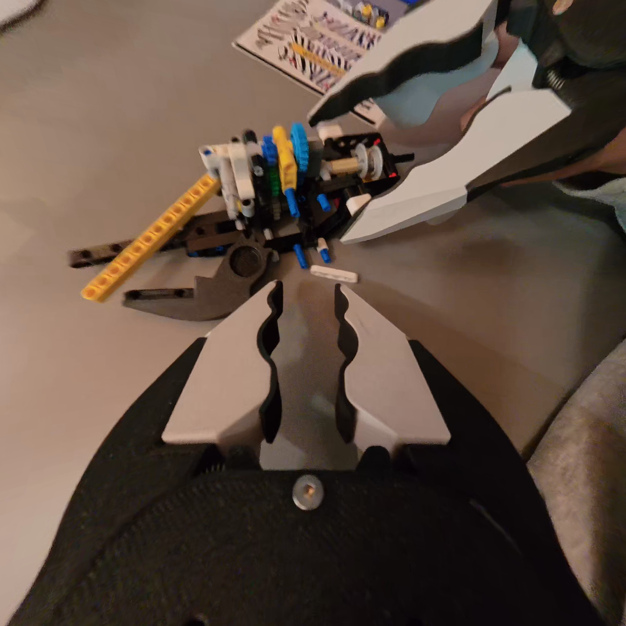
How far apart, point to point, are pixel 546,107 and the lego model at pixel 288,183? Roughly is fine. Answer: 11 centimetres
How far apart, point to point, are the small white beam at pixel 333,273 and the striped sticker sheet at pixel 305,44? Roughly is fine. Answer: 22 centimetres
How far apart, point to point, are the dark curved panel at pixel 216,288 and the smooth grey table at pixel 101,118? Roughly is fine. Answer: 17 centimetres
How far apart, point to point, are the long yellow holed beam at pixel 152,233 and pixel 40,320? Roughly is fine. Answer: 9 centimetres
How far apart, point to point, are pixel 18,95 and pixel 551,602? Roughly is fine. Answer: 36 centimetres
How far apart, point to point, are pixel 287,143 and pixel 164,60? Roughly is fine. Answer: 18 centimetres
